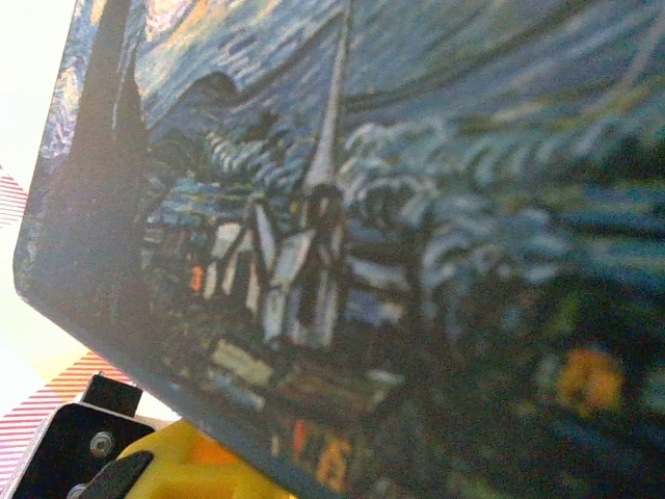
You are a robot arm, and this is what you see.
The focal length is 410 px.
the spot at pixel (28, 51) z distance from camera: 355 mm
the spot at pixel (55, 402) camera depth: 665 mm
the spot at pixel (109, 386) camera distance: 165 mm
more remote of the spot at pixel (57, 349) and the spot at pixel (107, 460): the spot at pixel (57, 349)
farther from lens, the spot at pixel (50, 34) or the spot at pixel (34, 323): the spot at pixel (34, 323)
